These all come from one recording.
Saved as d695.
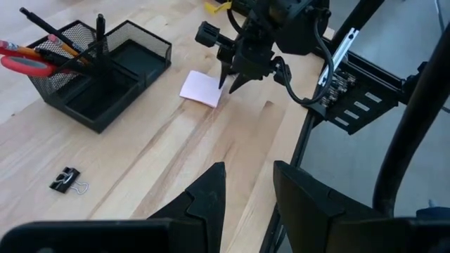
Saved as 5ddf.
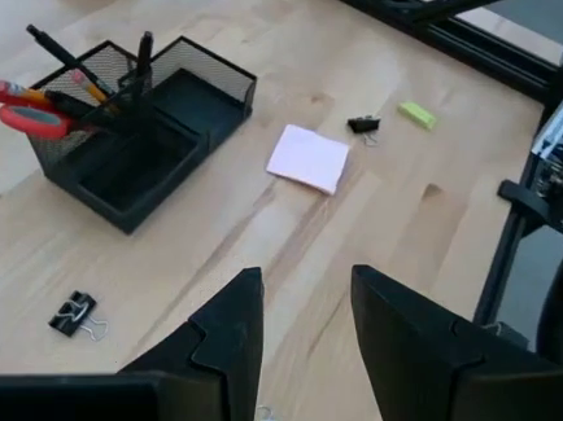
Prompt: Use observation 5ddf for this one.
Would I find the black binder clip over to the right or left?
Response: Left.

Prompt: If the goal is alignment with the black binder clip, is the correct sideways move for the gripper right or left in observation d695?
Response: Left.

